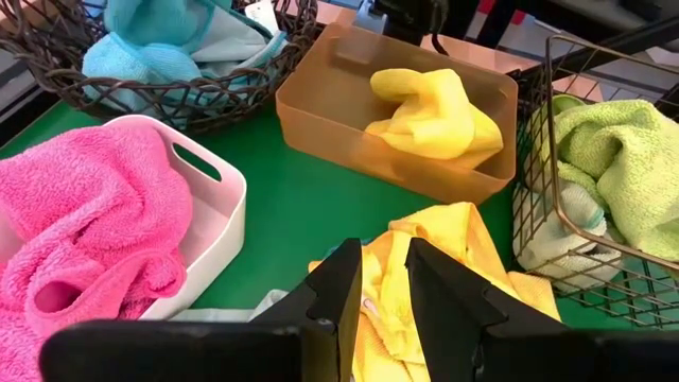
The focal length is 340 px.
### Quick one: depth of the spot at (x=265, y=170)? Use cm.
37.8 cm

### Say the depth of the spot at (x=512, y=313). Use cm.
6.1 cm

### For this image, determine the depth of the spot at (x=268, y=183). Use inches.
14.5 in

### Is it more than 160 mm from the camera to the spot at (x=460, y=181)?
yes

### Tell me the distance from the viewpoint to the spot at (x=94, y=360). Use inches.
1.4 in

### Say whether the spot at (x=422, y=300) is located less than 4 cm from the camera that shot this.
no

